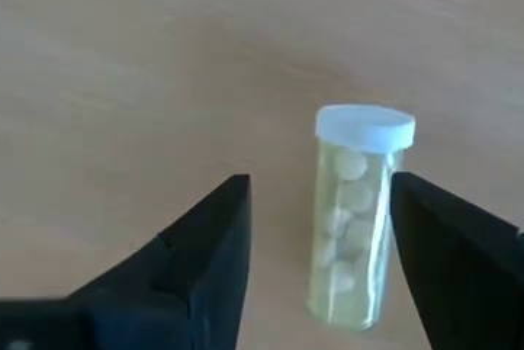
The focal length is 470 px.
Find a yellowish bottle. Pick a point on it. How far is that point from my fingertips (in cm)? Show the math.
Where the fingertips would meet: at (325, 196), depth ≈ 10.9 cm
Yellowish bottle: at (365, 132), depth ≈ 12.6 cm
Forward = object depth − fingertip depth = 12.6 − 10.9 = 1.7 cm
Right of the fingertips ≈ 1.2 cm
Down from the fingertips ≈ -1.4 cm
Distance = √(forward² + right² + down²) = √(1.7² + 1.2² + (-1.4)²) = 2.5 cm
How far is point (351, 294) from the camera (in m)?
0.145
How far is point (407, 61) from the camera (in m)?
0.141
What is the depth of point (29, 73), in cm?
14.7
